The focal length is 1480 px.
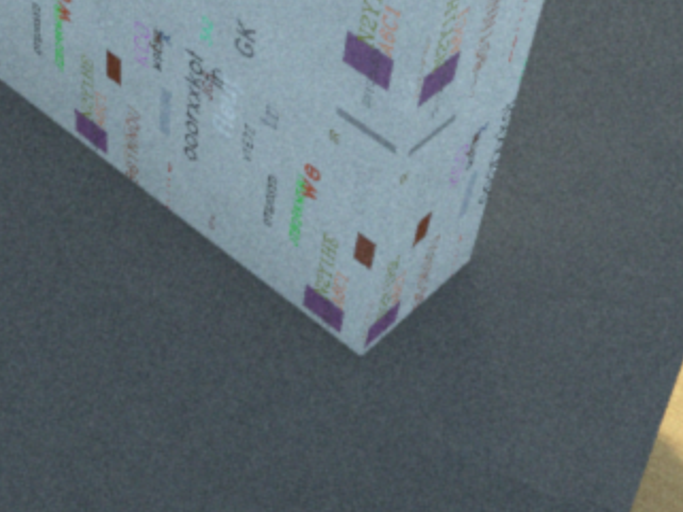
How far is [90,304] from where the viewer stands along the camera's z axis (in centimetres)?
48.1

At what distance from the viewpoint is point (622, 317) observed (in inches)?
19.45

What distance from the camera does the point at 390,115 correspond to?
1.296 feet

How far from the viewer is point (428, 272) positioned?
1.559ft

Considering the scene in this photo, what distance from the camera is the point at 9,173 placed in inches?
19.78

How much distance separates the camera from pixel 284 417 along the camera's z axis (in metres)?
0.478
